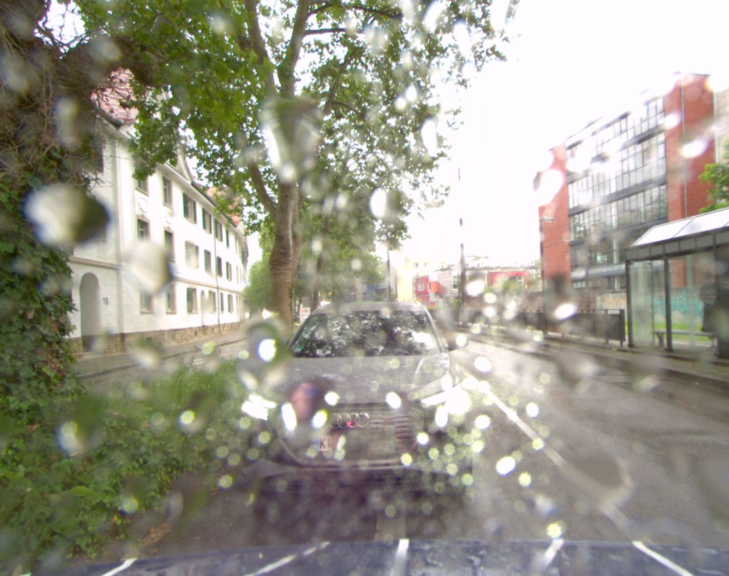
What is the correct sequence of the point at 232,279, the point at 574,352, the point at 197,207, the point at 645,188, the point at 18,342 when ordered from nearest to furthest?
the point at 18,342
the point at 574,352
the point at 197,207
the point at 645,188
the point at 232,279

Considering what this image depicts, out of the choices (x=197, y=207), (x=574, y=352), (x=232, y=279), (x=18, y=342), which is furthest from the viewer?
(x=232, y=279)

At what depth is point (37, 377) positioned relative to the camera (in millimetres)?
3542

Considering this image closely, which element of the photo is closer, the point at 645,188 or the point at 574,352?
the point at 574,352

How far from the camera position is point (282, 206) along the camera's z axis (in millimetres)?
10906

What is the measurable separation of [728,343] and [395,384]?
8166mm

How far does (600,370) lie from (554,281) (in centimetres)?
4010

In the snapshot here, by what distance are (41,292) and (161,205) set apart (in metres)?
24.1

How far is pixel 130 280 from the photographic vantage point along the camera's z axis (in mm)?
21821

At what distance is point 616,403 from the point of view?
706 cm

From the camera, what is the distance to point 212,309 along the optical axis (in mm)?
35481

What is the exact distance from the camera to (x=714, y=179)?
26.1m

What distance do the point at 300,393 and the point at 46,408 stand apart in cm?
181

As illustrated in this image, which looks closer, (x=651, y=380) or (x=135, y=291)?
(x=651, y=380)

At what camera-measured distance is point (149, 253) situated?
23925 mm

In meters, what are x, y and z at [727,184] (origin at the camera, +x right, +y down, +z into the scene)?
(21.46, -6.11, 25.37)

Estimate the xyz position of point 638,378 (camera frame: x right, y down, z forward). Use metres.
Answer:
(5.98, 1.96, 9.29)

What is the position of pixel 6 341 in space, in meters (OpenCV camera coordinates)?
(-2.39, 0.37, 3.29)

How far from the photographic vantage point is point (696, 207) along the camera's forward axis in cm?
3155

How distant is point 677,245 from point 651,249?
0.81 m

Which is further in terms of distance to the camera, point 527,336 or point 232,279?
point 232,279

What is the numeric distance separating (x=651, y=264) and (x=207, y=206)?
3087cm

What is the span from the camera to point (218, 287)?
36.9 metres
